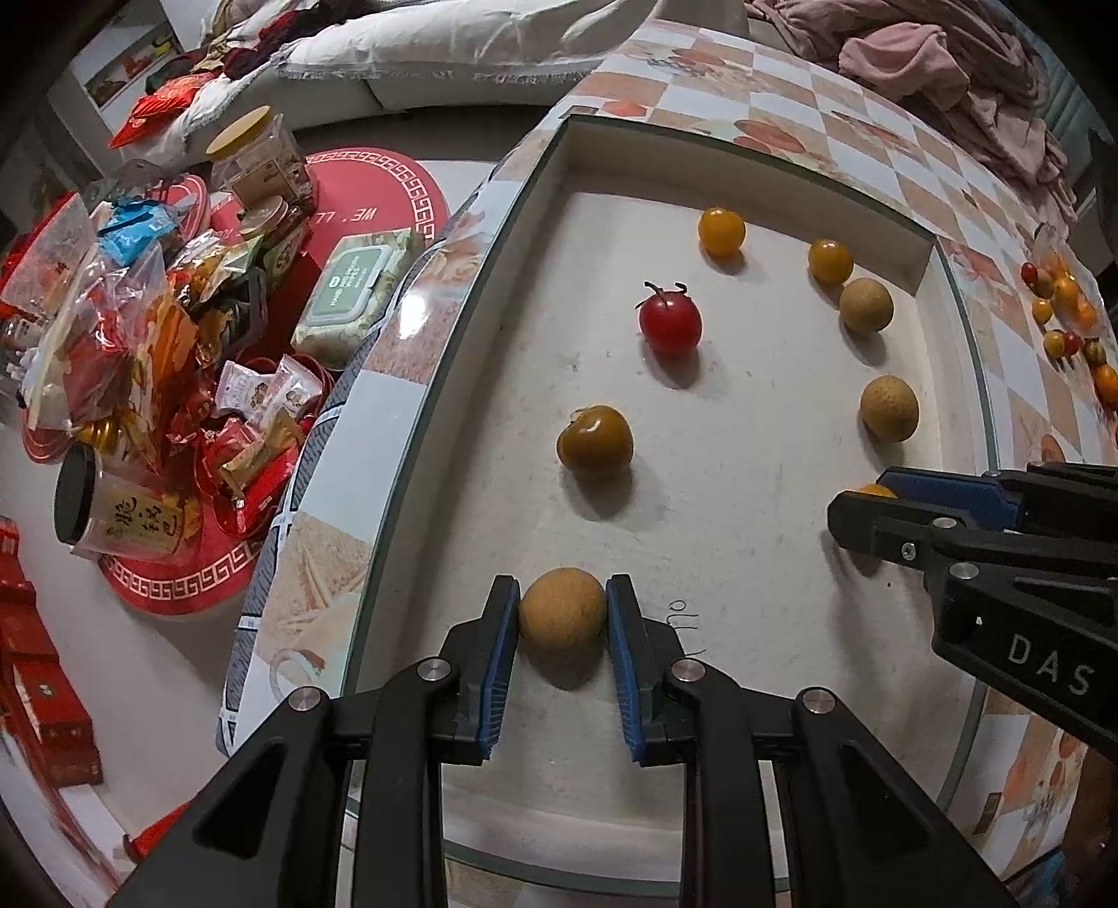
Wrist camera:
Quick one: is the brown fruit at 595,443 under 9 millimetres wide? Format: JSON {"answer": false}
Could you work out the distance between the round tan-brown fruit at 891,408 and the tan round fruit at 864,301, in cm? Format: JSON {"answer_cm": 5.1}
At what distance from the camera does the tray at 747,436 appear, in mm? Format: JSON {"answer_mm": 141}
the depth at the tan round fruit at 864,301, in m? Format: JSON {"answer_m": 0.137}
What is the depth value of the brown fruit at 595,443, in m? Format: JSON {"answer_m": 0.122}
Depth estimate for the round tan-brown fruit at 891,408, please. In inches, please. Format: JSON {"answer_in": 4.8}
